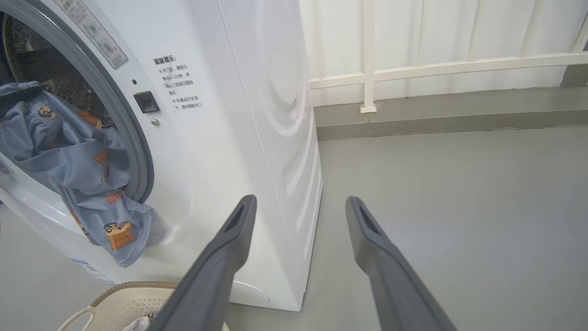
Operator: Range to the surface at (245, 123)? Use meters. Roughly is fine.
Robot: 0.23 meters
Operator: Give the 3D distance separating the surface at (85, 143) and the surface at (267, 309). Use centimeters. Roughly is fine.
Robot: 43 centimeters
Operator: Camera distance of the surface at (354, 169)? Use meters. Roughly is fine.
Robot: 0.81 meters
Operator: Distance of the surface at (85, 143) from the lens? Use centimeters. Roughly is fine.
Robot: 28 centimeters
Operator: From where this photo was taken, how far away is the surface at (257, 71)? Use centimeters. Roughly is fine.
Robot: 26 centimeters
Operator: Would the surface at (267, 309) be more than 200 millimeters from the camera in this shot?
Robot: yes
